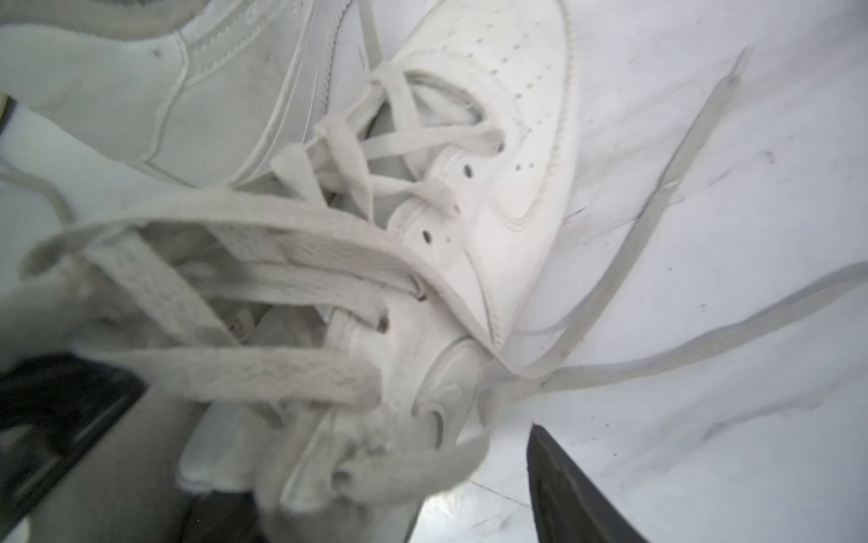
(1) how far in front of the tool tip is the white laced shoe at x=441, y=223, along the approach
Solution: ~23 millimeters
